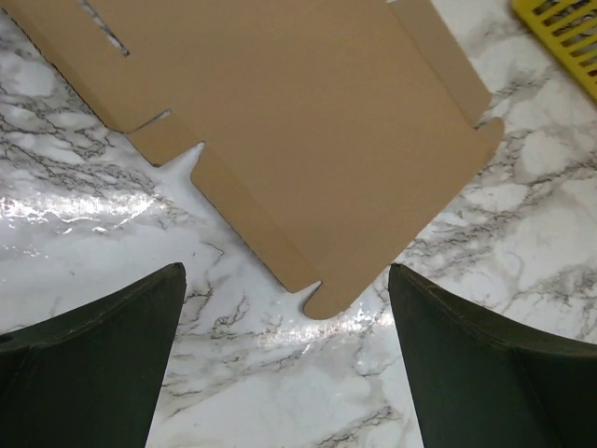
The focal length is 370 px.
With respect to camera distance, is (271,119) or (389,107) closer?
(271,119)

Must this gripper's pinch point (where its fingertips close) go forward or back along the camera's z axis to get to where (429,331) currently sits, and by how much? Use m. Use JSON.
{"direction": "back", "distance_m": 0.045}

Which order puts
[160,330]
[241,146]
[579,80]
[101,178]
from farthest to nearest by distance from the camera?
[579,80] → [241,146] → [101,178] → [160,330]

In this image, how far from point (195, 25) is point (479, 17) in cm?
25.6

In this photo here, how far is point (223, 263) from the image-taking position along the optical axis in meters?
0.253

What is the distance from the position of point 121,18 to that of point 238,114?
93 mm

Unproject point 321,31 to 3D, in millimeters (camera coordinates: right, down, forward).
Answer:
(16, -151, 278)

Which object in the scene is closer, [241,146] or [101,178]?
[101,178]

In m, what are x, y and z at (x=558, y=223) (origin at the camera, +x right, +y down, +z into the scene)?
(0.258, -0.005, 0.362)

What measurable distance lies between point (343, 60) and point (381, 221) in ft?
0.427

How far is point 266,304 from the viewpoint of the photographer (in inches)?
10.34

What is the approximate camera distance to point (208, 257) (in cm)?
24.9

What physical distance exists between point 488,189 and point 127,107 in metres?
0.302

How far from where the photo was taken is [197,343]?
24.7cm

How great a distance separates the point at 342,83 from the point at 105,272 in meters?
0.216

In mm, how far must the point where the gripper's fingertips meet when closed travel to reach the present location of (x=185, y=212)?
123

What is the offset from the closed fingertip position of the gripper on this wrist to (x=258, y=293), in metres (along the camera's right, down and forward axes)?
(-0.024, 0.028, 0.112)

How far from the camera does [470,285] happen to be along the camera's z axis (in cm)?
32.4

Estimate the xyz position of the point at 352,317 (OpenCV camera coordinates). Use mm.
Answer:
(40, 70, 285)

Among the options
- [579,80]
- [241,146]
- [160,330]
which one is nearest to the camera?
[160,330]

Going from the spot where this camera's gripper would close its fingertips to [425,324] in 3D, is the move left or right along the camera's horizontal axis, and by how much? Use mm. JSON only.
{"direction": "right", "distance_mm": 43}

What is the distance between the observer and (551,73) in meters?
0.360

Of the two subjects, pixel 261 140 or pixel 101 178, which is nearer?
pixel 101 178

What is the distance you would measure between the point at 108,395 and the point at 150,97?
0.655 feet

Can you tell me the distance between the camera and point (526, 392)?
59 millimetres

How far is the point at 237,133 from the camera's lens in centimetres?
25.6

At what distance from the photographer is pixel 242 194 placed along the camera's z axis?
257 mm
